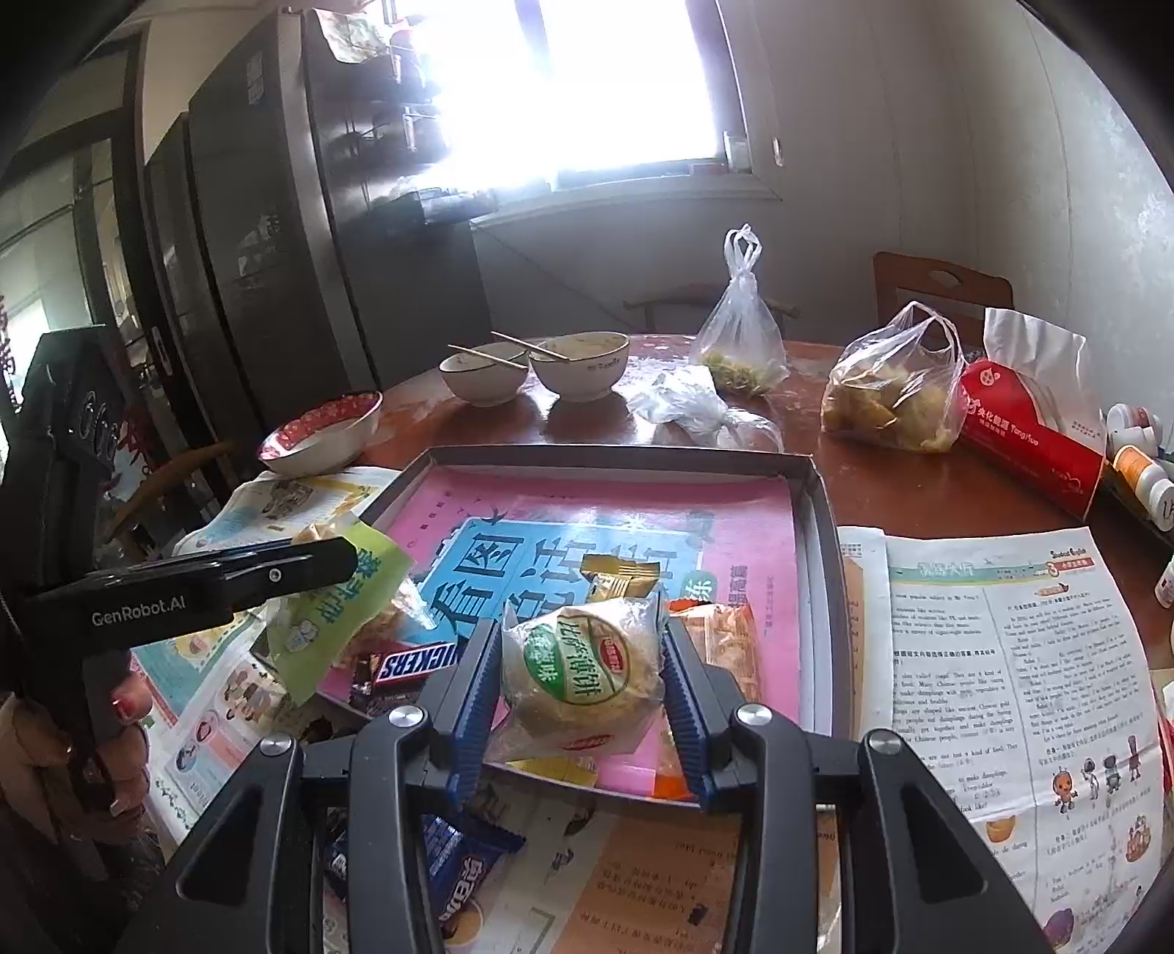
(1) Quick check: width of the green label at [577, 664]?
Solution: Approximately 0.025 m.
(2) From this vantage point, how far off is the green label at [577, 664]?
Solution: Approximately 0.105 m.
